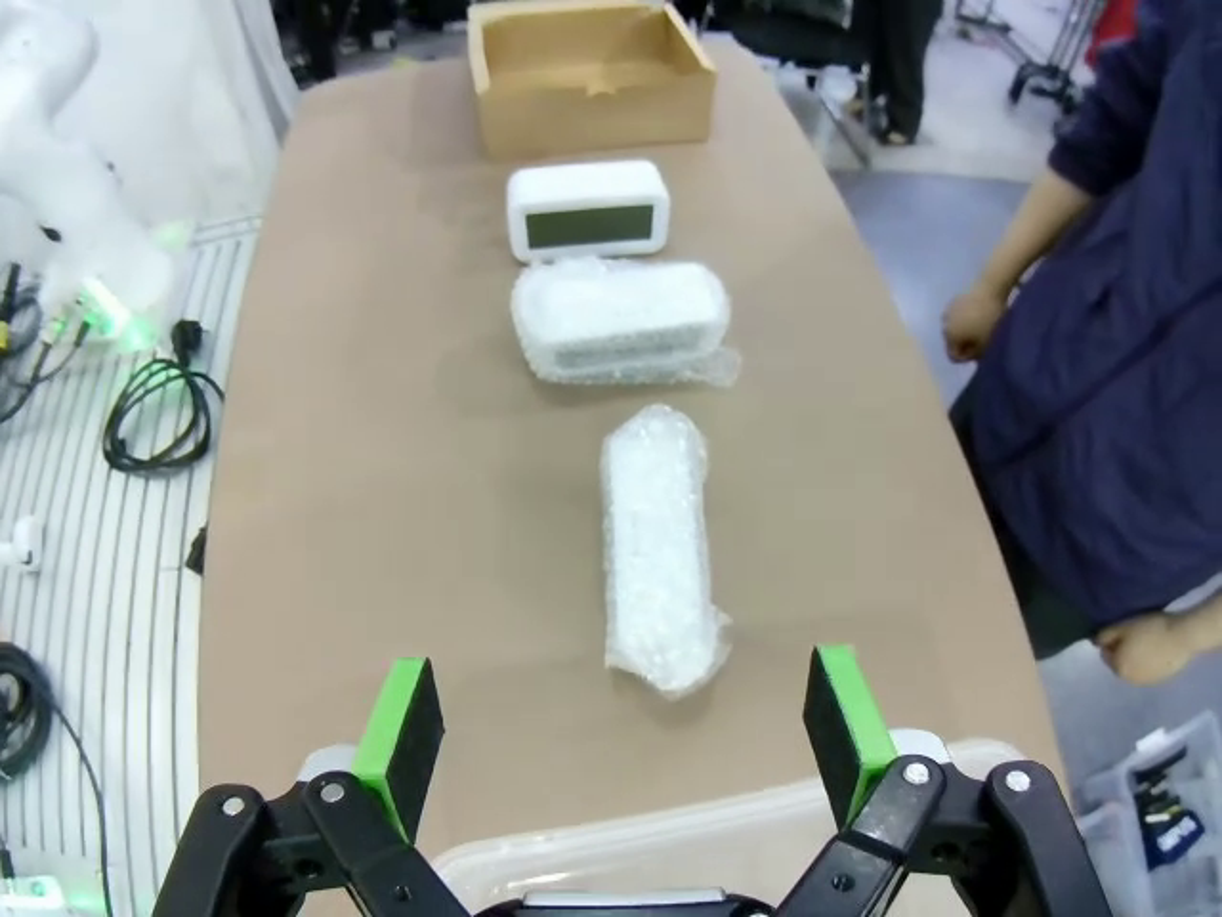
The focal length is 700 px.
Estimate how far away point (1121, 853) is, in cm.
100.3
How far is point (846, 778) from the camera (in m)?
0.105
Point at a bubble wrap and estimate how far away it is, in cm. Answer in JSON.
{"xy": [663, 621], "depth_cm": 36.8}
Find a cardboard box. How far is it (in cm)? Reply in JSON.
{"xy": [548, 94], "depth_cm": 60.7}
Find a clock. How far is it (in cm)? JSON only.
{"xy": [583, 209], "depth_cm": 55.2}
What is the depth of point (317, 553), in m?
0.468
